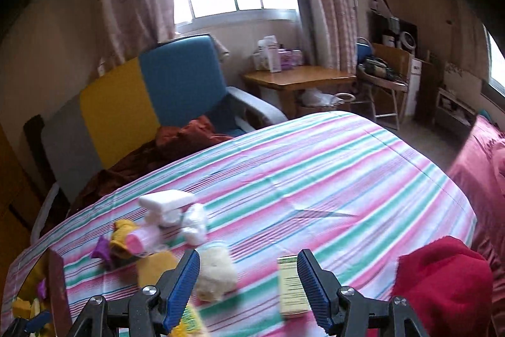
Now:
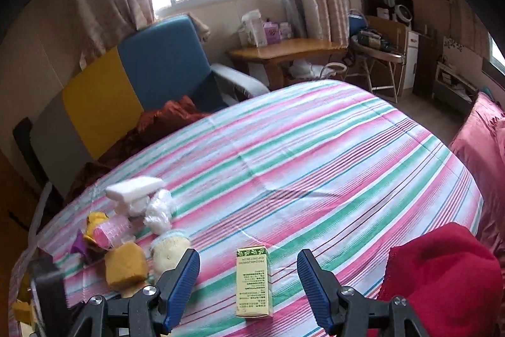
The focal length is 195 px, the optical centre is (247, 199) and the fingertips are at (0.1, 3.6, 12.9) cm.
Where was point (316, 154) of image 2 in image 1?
[335, 180]
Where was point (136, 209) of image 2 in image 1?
[168, 219]
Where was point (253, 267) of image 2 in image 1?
[293, 272]
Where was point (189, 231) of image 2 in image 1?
[226, 243]
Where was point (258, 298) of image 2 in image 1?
[300, 297]
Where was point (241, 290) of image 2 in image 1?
[285, 291]
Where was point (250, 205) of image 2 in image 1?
[281, 222]
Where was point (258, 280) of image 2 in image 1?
[297, 282]
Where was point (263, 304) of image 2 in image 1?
[304, 302]
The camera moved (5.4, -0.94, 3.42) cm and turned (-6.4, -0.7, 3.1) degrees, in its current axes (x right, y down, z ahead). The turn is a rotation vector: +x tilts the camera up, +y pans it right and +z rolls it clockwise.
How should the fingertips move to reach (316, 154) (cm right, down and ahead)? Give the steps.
Same point in image 1: (335, 180)
Lens distortion: too large to triangulate
Depth ≈ 30.0 cm
Right of the camera ≈ 11.3 cm
Down from the camera ≈ -7.4 cm
From the fingertips = (right, down, depth) - fingertips = (11.3, -7.4, 30.0) - (0.1, 3.6, 12.9) = (11.2, -11.0, 17.1) cm
Between the fingers? no
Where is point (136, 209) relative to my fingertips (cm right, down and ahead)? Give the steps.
Same point in image 1: (168, 219)
Lens distortion: too large to triangulate
Depth ≈ 28.3 cm
Right of the camera ≈ -18.3 cm
Down from the camera ≈ 1.6 cm
From the fingertips = (right, down, depth) - fingertips = (-18.3, 1.6, 28.3) - (0.1, 3.6, 12.9) = (-18.4, -2.0, 15.4) cm
Between the fingers? no
